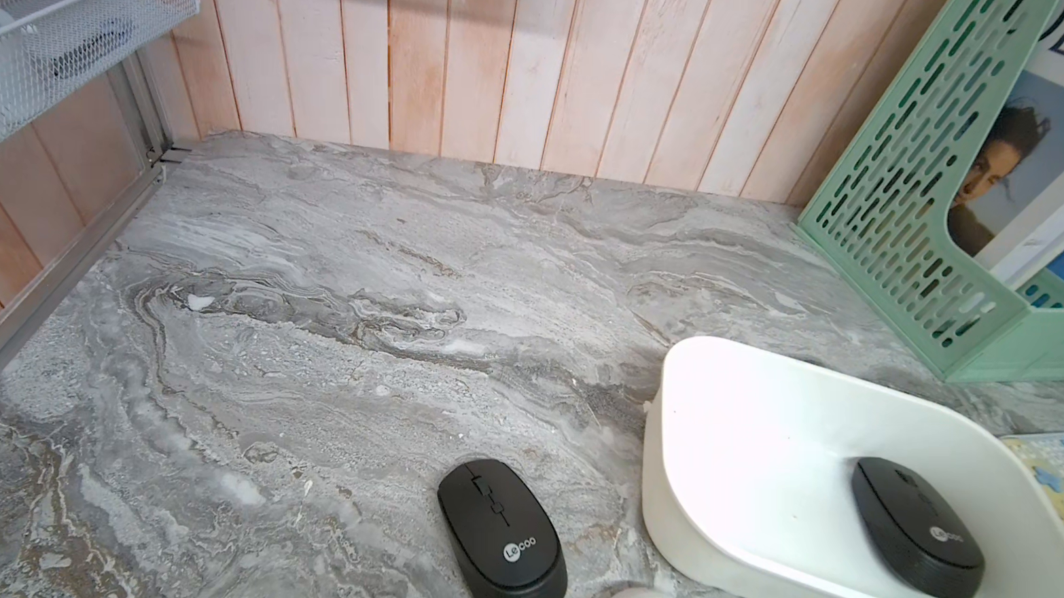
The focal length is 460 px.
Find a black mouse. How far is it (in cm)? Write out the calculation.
Pixel: (501, 527)
Endpoints: (457, 559), (551, 522)
Size in the image = √((551 - 457)² + (559 - 522)²) = 101 px
Actual size ≈ 5.7 cm
Distance = focal length × actual size / size in the image = 460 × 5.7 / 101 = 26.0 cm
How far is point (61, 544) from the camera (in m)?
0.251
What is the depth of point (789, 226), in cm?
58.6
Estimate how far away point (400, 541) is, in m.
0.275
